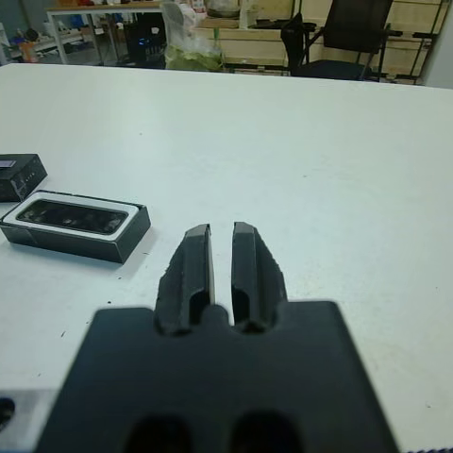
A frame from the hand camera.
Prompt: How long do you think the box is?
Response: about 11.1 cm

